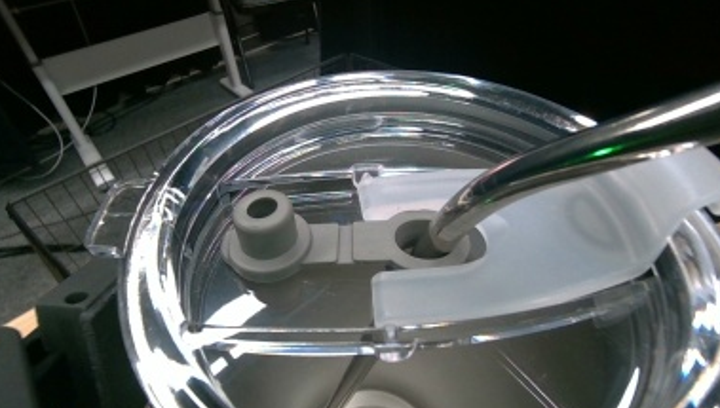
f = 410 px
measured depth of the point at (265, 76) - 2.20m
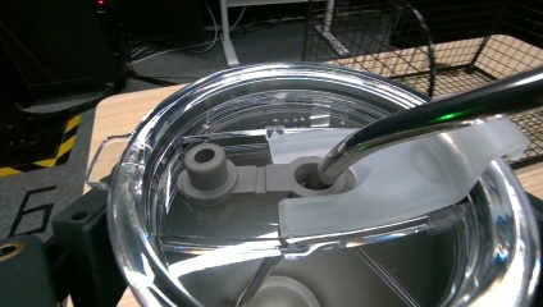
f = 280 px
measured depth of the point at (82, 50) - 1.37m
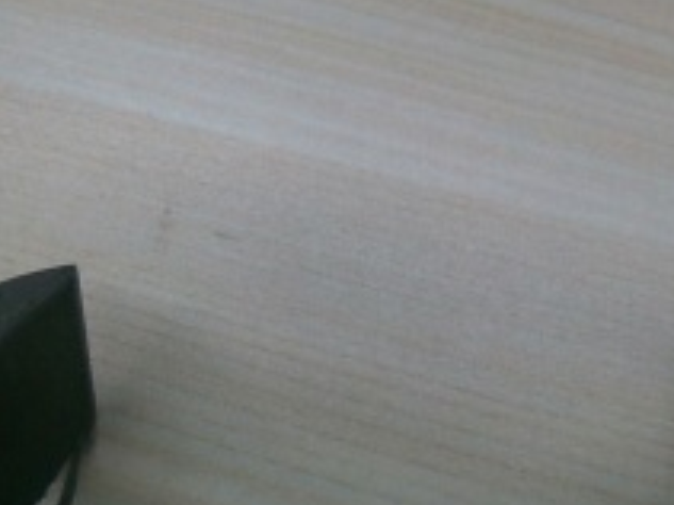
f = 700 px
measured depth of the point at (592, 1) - 0.15m
